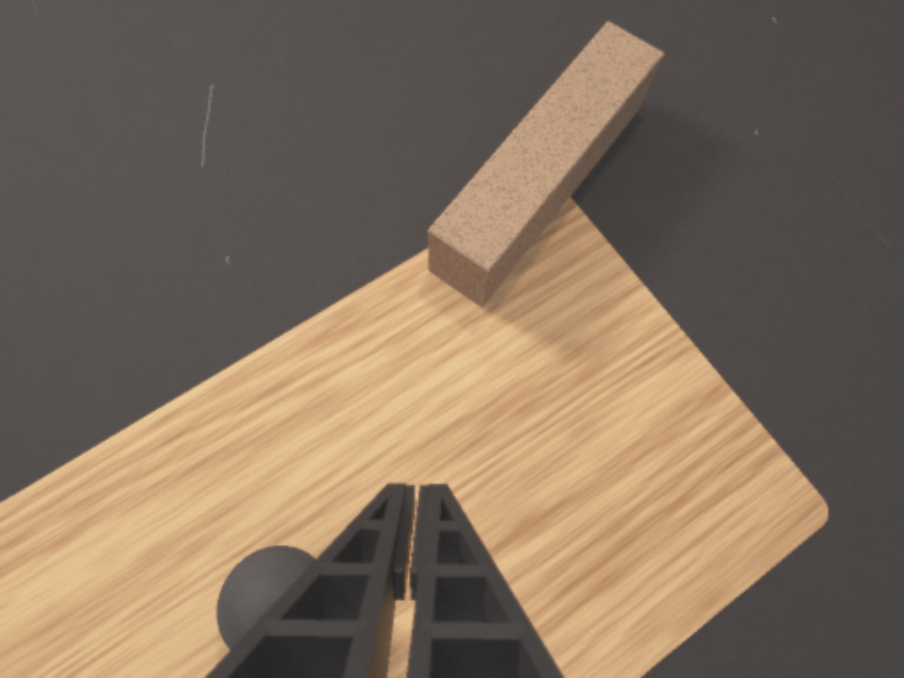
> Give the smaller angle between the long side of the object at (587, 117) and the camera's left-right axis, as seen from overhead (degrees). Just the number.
53
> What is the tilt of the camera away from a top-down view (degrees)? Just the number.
19
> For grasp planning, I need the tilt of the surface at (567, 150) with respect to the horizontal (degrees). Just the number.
0
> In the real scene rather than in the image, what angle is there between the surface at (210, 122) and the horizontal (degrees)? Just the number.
0
